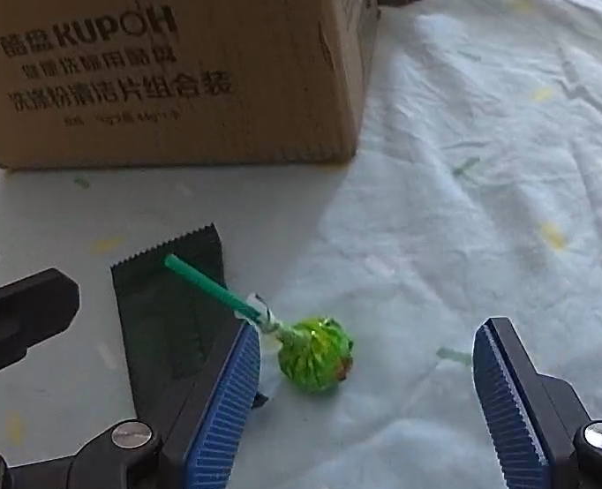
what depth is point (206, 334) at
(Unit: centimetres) 20
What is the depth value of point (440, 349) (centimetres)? 19
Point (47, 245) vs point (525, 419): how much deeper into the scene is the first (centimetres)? 18
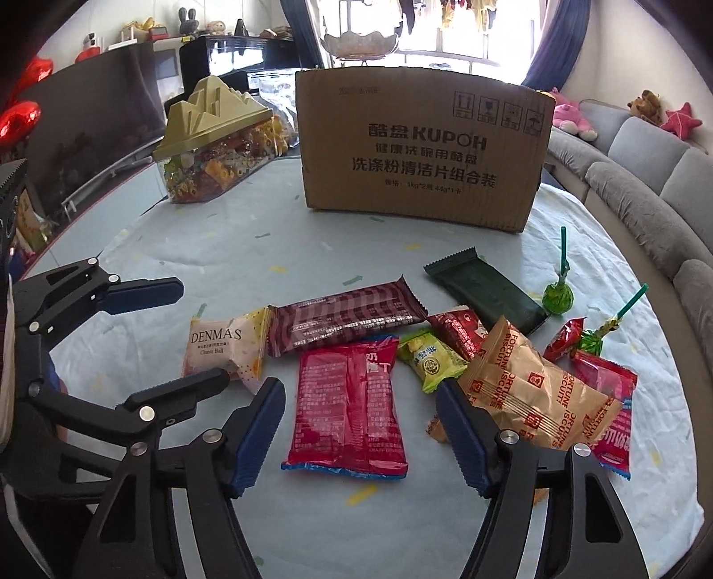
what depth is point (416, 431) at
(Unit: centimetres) 12
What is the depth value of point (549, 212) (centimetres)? 29
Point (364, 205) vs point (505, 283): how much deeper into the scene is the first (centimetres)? 8
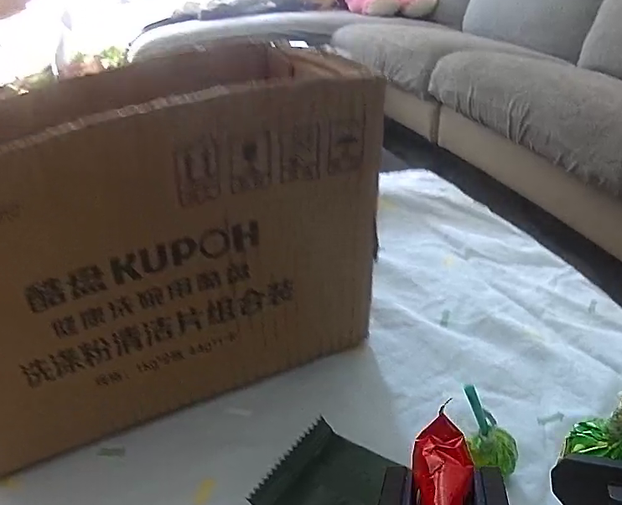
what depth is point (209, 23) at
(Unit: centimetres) 184
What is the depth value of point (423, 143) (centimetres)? 164
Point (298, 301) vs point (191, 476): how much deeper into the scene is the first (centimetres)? 3
